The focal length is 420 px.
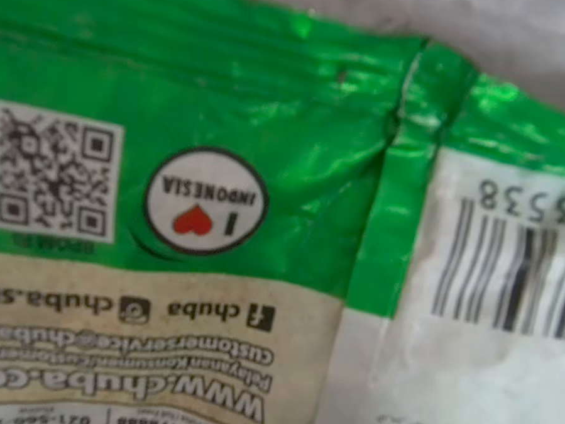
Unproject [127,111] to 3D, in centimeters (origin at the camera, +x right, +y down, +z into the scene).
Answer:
(-2.6, -1.5, 7.2)

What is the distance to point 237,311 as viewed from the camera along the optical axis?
81 mm

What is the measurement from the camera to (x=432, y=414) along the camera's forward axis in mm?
85

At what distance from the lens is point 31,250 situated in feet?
0.253

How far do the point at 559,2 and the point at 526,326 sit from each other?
0.051 metres

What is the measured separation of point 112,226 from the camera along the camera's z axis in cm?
7.7

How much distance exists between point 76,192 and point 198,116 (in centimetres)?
2.5

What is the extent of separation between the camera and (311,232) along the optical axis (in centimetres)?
7.9

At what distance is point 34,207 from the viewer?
0.075 meters

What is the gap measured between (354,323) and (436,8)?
5.2cm

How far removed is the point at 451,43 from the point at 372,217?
0.095 feet

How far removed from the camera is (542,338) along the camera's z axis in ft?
0.261

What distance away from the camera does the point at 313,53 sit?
2.85 inches

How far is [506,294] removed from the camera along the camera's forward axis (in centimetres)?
7.8

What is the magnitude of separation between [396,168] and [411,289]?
0.071 ft

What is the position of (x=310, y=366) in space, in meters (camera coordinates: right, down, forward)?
(0.006, 0.030, 0.084)

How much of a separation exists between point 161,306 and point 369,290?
0.041 m

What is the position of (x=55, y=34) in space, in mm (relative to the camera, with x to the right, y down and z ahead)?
(-36, -26, 70)
